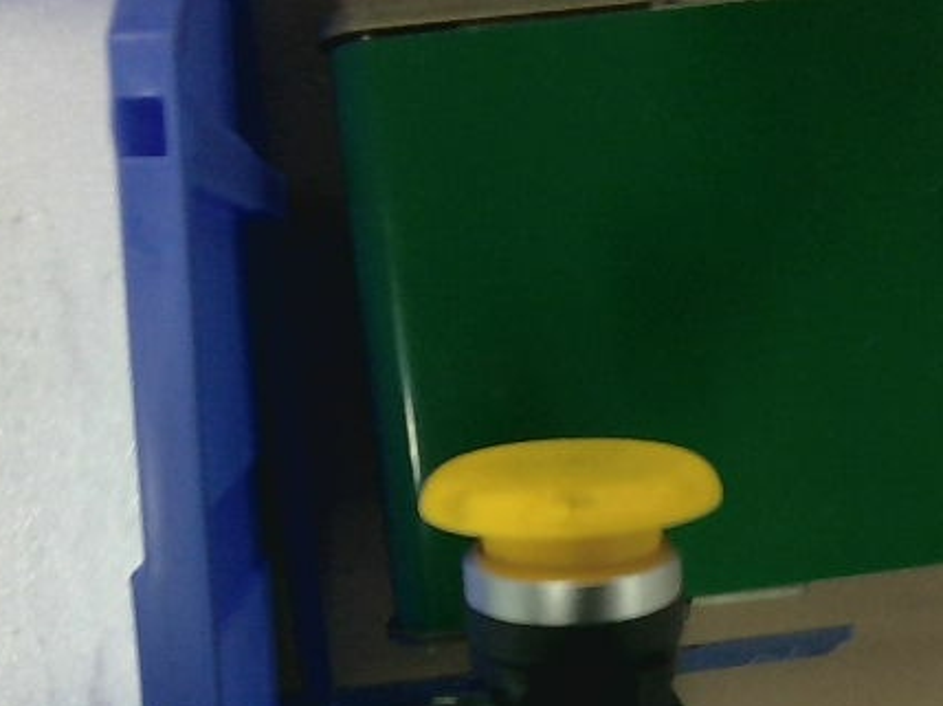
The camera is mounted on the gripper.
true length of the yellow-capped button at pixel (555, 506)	4.5 cm.
